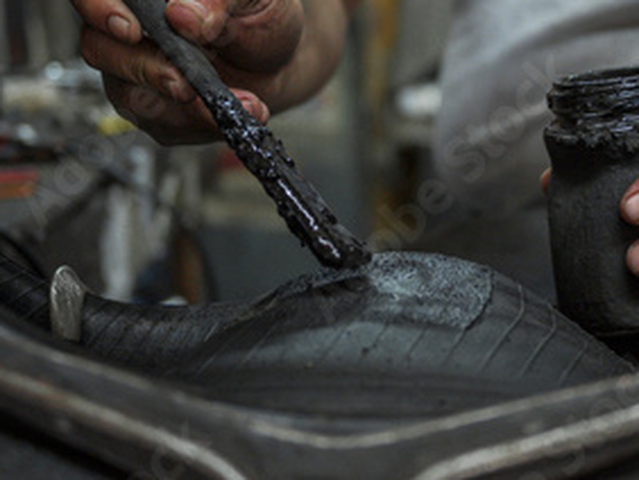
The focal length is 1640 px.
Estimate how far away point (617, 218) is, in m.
0.73
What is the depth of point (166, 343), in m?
0.70
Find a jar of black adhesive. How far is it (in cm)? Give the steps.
Location: (597, 186)
Edges: (599, 331), (612, 69)
Span in the image = sqrt((612 - 599)^2 + (331 - 69)^2) = 262 px
True span ≈ 11.8 cm
Depth = focal length * true span / span in the image = 1640 * 11.8 / 262 = 73.9 cm
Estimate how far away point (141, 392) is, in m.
0.57
